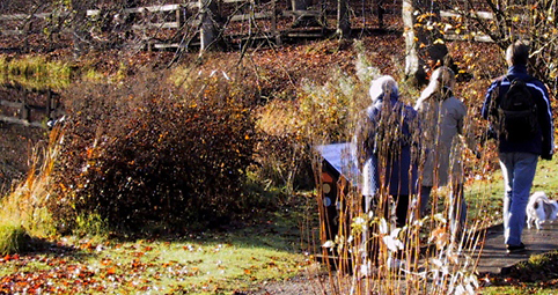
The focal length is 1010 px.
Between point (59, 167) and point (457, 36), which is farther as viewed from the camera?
point (457, 36)

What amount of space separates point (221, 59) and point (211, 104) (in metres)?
3.94

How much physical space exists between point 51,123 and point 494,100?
6.82m

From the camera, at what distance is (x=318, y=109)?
1473cm

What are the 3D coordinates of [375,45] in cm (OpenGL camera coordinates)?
(226, 238, -2343)

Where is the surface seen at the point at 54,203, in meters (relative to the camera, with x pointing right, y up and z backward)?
(-2.65, -0.65, -12.10)

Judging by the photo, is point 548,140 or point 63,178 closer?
point 548,140

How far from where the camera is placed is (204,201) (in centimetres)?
1190

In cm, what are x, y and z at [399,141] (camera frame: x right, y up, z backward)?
(89, 4, -735)

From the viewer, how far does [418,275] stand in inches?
236

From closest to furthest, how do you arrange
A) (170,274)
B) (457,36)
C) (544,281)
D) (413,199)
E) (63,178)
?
(413,199), (544,281), (170,274), (63,178), (457,36)

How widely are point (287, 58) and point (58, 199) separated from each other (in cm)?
1247

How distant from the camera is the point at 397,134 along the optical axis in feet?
21.7

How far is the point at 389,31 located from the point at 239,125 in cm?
1393

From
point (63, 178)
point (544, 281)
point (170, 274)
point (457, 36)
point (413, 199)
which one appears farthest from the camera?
point (457, 36)

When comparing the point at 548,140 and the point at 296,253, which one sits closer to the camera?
the point at 548,140

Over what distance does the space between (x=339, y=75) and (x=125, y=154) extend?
205 inches

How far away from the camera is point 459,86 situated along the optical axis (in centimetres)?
1755

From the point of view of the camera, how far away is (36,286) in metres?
9.59

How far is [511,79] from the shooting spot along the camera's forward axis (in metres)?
8.20

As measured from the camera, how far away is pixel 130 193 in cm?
1169

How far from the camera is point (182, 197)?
1180 cm

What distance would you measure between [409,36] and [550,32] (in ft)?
9.16
